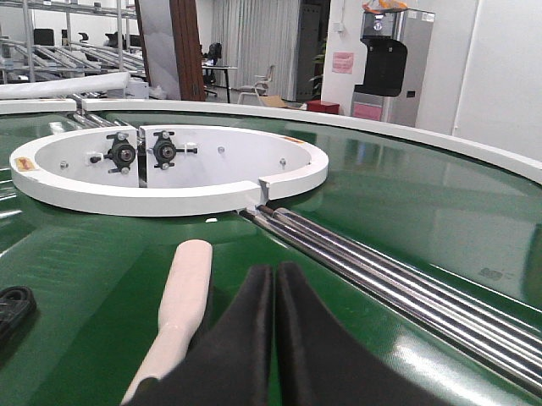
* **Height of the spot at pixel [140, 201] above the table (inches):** 1.1
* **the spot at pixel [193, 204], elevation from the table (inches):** 1.0
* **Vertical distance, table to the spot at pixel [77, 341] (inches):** 0.0
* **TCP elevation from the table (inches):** 7.5
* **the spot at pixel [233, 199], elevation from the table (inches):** 1.0
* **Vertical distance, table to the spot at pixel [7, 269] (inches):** 0.0
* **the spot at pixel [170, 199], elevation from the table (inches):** 1.3
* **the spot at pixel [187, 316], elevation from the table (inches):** 2.4
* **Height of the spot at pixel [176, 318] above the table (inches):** 2.5
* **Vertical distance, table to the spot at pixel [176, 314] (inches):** 2.4
